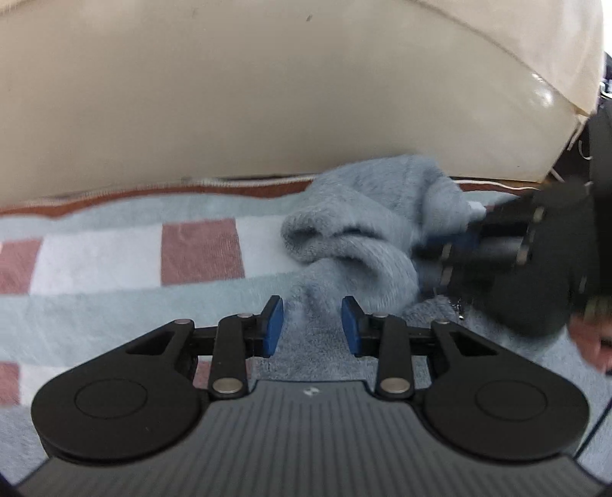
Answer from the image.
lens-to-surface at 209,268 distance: 0.22 meters
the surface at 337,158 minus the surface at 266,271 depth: 0.08 meters
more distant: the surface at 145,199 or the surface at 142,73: The surface at 145,199
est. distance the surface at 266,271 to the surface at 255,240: 0.03 meters
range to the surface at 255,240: 0.25 meters
